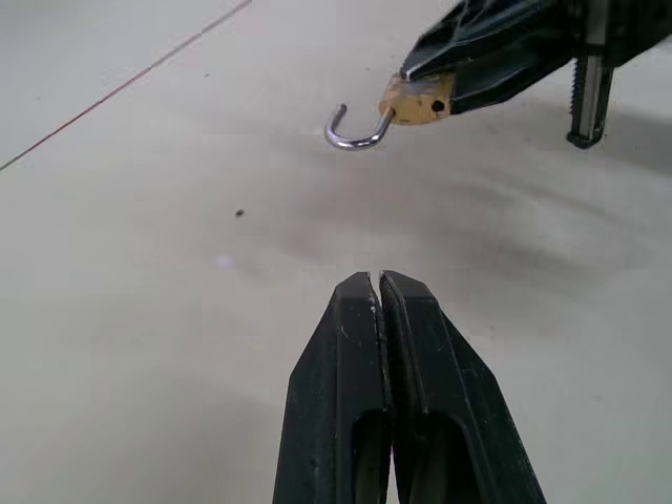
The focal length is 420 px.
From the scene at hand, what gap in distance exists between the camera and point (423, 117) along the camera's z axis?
0.14 meters

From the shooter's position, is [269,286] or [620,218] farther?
[620,218]

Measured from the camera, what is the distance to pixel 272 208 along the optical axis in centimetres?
17.4

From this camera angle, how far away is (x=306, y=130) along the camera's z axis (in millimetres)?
209

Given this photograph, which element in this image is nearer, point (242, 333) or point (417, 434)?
point (417, 434)

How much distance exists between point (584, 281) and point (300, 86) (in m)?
0.17

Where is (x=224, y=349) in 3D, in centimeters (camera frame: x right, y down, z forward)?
(-3.6, 3.1, 13.2)

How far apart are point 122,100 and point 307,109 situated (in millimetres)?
92

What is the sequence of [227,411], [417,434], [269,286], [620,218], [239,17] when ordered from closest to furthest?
[417,434] → [227,411] → [269,286] → [620,218] → [239,17]

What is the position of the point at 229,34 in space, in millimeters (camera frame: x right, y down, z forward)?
(-66, -136, 253)

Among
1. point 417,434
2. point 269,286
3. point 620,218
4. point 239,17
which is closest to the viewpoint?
point 417,434

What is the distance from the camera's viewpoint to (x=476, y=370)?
6.7cm

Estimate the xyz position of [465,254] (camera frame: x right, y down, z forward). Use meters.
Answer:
(0.055, 0.000, 0.175)

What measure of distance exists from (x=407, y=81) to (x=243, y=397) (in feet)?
0.37

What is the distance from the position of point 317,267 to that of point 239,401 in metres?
0.06

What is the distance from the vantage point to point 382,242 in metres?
0.17

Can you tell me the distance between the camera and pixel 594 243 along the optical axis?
0.19 m

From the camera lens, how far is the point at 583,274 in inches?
7.09

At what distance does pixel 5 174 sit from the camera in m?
0.17

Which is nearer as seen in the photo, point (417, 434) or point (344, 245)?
point (417, 434)

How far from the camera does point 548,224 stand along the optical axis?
19.6 centimetres

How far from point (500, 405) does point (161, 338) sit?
0.10 meters

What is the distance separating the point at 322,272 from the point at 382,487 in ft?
0.33
